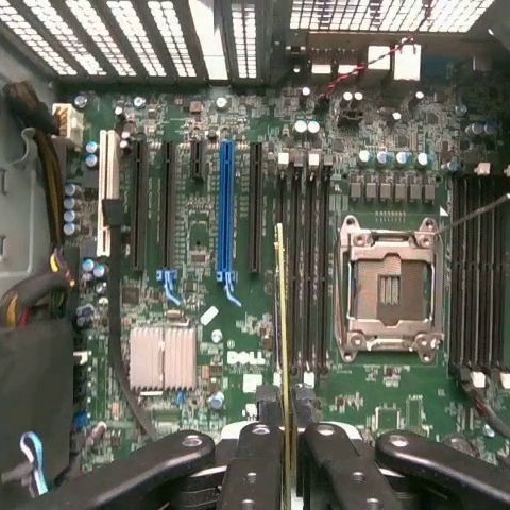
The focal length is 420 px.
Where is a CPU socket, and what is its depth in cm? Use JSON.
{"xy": [388, 291], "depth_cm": 29.4}
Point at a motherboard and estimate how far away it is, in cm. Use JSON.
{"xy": [367, 174], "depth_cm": 29.5}
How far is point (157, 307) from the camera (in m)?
0.30
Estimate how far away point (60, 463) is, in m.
0.26
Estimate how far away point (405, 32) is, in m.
0.26
